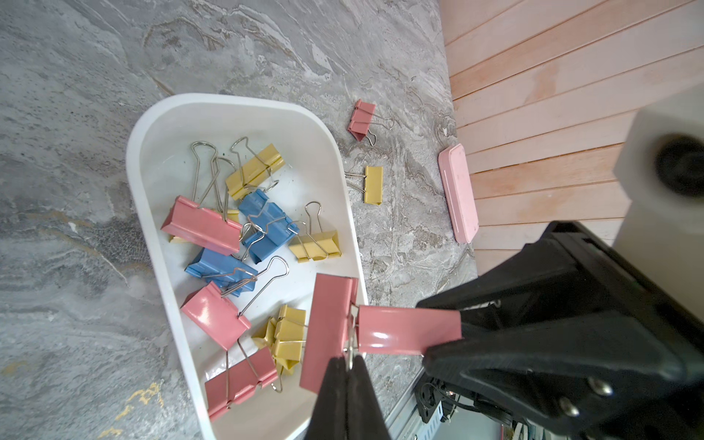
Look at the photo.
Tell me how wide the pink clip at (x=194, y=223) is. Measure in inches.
1.0 inches

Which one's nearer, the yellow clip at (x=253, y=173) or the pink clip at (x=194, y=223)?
the pink clip

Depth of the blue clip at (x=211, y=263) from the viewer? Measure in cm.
19.3 centimetres

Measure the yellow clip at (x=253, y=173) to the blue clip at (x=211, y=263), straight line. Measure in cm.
7.5 centimetres

